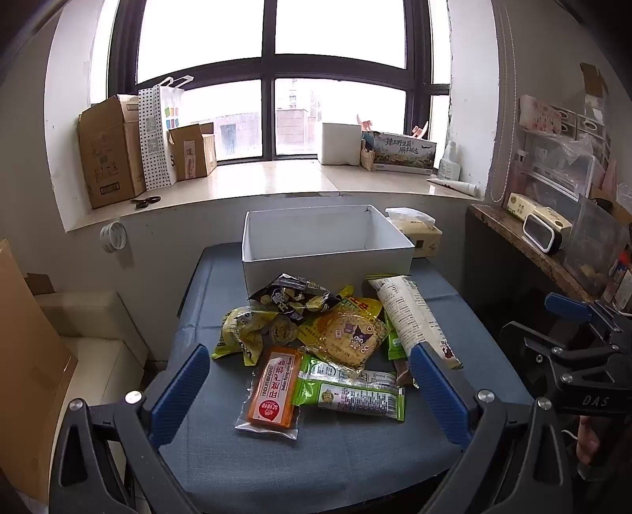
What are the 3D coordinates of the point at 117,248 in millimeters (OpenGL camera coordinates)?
(-540, 71, -517)

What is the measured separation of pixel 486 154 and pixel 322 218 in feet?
2.162

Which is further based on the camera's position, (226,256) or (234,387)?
(226,256)

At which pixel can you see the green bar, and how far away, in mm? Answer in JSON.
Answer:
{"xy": [352, 392], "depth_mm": 283}

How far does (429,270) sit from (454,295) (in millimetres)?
100

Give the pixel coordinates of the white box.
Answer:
(324, 253)

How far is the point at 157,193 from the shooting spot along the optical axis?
66.9 cm

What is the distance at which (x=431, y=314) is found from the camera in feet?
1.024

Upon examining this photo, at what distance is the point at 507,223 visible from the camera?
1.846ft

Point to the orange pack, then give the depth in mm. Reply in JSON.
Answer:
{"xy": [273, 395], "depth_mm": 282}

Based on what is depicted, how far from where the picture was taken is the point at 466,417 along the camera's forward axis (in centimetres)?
5.8

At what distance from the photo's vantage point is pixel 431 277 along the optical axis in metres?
0.519

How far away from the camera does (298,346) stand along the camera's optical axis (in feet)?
1.190

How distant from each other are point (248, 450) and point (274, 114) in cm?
115.3

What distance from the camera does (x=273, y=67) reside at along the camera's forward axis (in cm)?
76.6

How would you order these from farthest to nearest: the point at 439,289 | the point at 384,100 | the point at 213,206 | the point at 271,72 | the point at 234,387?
the point at 384,100 > the point at 271,72 > the point at 213,206 > the point at 439,289 > the point at 234,387

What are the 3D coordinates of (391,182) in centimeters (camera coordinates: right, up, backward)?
(26.6, 30.5, -73.6)

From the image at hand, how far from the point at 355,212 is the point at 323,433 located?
0.462 m

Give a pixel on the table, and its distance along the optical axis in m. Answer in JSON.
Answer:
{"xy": [356, 467], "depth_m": 0.215}

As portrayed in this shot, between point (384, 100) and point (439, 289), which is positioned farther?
point (384, 100)

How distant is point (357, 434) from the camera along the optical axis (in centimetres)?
25.1
